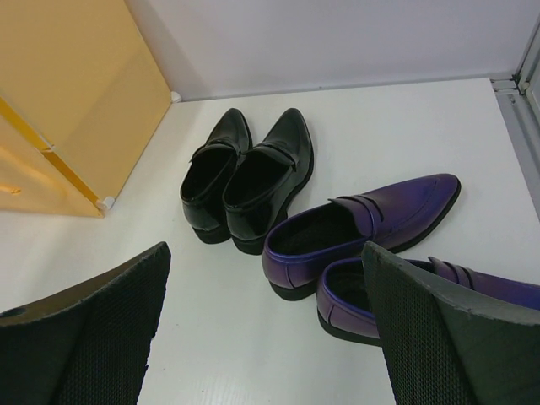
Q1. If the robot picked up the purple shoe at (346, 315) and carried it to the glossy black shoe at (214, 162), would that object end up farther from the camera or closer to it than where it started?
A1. farther

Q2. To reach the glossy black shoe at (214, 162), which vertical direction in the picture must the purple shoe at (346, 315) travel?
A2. up

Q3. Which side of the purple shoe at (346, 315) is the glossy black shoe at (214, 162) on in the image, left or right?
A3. left

